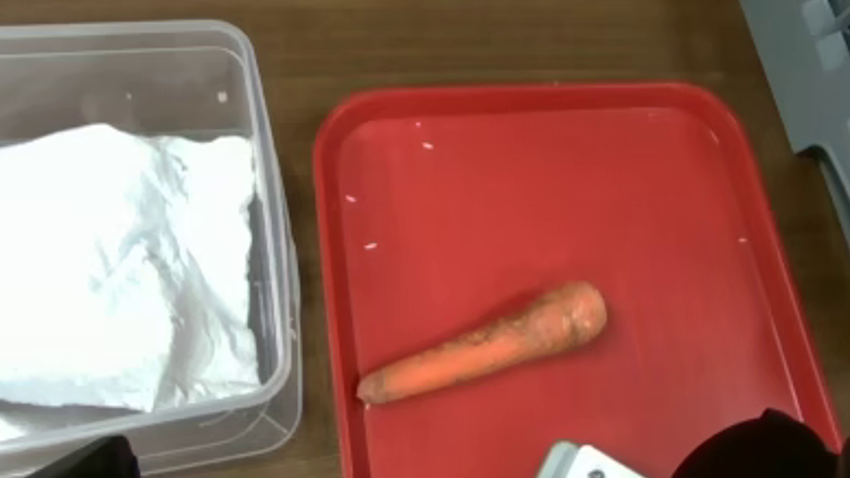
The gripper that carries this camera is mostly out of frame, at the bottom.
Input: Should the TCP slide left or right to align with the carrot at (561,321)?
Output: Right.
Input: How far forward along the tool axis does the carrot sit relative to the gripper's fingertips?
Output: 10 inches.
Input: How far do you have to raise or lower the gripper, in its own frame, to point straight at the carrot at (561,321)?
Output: Down: 6 inches.
